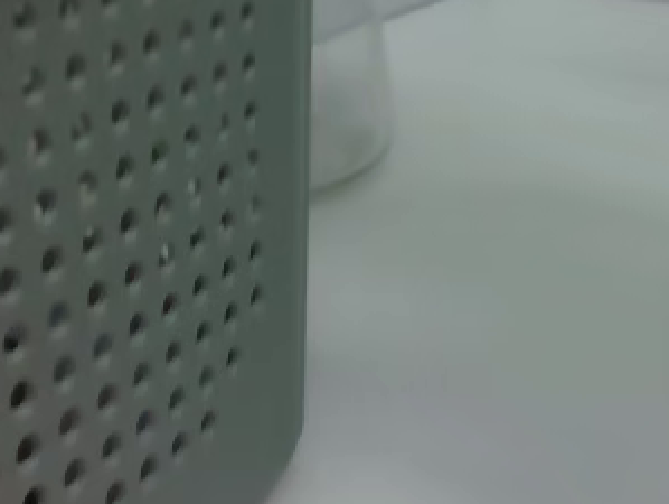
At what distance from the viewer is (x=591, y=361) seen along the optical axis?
388 mm

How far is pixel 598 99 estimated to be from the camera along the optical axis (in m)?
0.639

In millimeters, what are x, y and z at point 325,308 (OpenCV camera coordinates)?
(-3, 17, 425)

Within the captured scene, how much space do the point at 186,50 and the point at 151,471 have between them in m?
0.081

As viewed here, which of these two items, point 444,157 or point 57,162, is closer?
point 57,162

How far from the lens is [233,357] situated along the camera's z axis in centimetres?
28.8

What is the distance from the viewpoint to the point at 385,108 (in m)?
0.542

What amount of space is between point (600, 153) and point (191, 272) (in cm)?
33.3

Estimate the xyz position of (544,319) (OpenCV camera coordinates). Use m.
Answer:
(0.064, 0.021, 0.416)

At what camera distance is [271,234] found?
289mm

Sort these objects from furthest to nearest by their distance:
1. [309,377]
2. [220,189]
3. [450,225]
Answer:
1. [450,225]
2. [309,377]
3. [220,189]

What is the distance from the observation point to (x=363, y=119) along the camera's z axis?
20.84 inches

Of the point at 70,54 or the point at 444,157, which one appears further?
the point at 444,157

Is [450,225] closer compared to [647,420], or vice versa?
[647,420]

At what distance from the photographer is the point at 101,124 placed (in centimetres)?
23.1

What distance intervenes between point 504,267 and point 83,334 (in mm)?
238

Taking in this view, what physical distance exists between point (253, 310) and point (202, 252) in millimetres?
28

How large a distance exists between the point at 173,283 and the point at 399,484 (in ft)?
0.320

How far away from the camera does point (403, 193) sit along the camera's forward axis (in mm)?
519

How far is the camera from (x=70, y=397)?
23.7 cm

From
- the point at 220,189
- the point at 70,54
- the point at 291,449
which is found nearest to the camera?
the point at 70,54

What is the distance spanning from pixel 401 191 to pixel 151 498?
27.3 centimetres

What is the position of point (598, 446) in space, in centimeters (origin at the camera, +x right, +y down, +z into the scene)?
(6.7, 4.9, 34.5)
